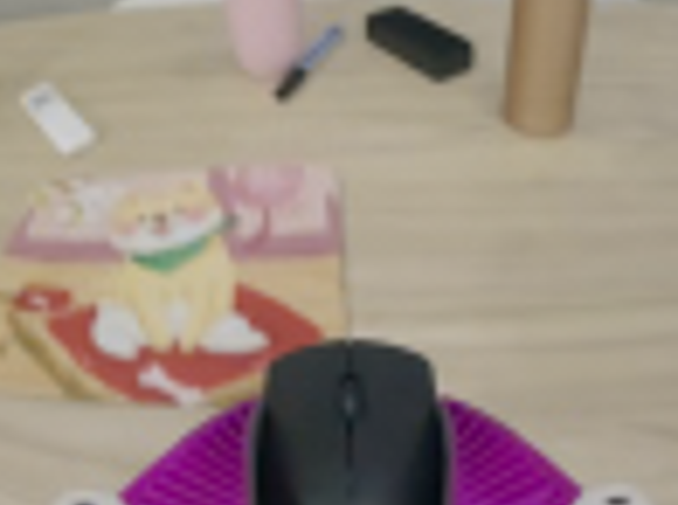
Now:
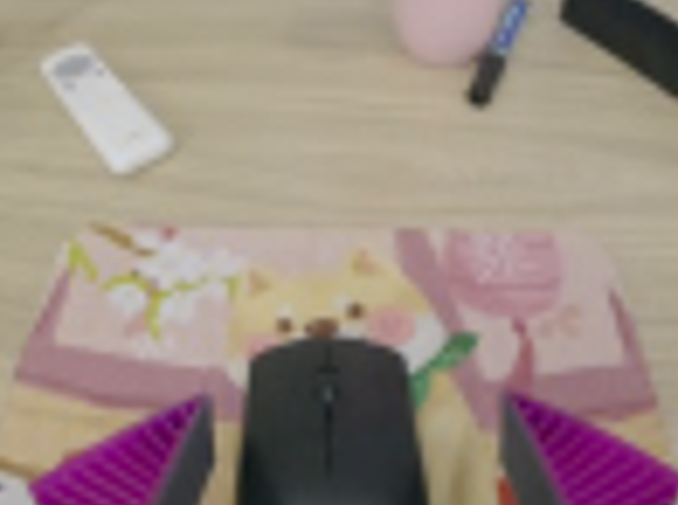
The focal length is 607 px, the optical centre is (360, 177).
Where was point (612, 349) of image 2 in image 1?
[319, 223]
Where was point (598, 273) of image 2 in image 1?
[326, 185]
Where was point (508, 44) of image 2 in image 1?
[314, 61]
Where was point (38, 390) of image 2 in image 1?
[14, 259]
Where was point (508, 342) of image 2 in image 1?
[257, 219]
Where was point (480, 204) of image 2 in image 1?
[266, 154]
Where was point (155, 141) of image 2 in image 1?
[87, 136]
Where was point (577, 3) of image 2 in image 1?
[375, 26]
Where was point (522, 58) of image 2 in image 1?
[326, 69]
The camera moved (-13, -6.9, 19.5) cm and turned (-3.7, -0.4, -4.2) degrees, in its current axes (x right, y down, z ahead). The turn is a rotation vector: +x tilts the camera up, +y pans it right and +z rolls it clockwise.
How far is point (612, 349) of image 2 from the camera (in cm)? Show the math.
Same point in image 1: (319, 223)
Lens distortion: too large to triangulate
Depth ≈ 22.9 cm
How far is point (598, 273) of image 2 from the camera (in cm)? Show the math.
Same point in image 1: (326, 185)
Lens distortion: too large to triangulate
Depth ≈ 25.9 cm
